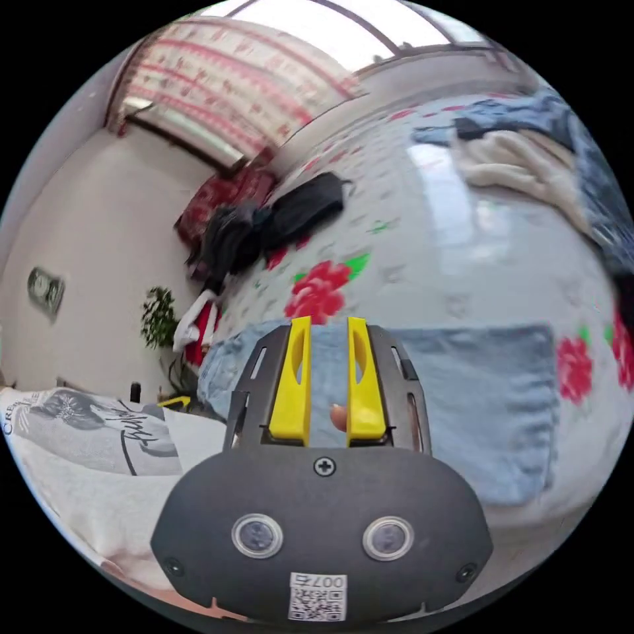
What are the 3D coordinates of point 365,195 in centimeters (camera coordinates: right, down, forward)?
(20.5, -51.2, 62.3)

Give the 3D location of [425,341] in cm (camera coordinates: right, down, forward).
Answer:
(19.5, 3.1, 29.0)

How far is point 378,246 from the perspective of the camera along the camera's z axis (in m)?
0.48

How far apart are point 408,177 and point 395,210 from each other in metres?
0.20

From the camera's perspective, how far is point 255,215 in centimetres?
100.7

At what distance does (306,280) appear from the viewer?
65.4 centimetres

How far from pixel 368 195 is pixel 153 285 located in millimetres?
2386

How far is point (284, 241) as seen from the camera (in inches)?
34.92

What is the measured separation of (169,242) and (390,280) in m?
2.63

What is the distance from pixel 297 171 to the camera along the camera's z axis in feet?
5.61

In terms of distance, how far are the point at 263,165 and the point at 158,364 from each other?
2776 mm

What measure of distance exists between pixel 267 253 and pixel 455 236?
93.4 cm

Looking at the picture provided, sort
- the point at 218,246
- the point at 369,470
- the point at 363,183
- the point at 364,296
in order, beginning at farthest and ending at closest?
the point at 218,246 → the point at 363,183 → the point at 364,296 → the point at 369,470

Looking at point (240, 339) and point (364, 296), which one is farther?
point (240, 339)

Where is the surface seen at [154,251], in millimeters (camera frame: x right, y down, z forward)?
(-1966, -884, 1688)

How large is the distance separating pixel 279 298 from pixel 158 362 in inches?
78.58

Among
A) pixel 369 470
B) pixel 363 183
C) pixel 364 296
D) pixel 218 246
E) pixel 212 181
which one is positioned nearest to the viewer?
pixel 369 470

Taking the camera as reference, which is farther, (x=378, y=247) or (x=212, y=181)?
(x=212, y=181)

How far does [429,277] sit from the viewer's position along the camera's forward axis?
345 millimetres

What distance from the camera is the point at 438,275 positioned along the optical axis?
13.10 inches

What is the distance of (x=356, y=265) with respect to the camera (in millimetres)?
508

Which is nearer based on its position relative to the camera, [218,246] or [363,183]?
[363,183]

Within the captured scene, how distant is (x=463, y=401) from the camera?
0.21m
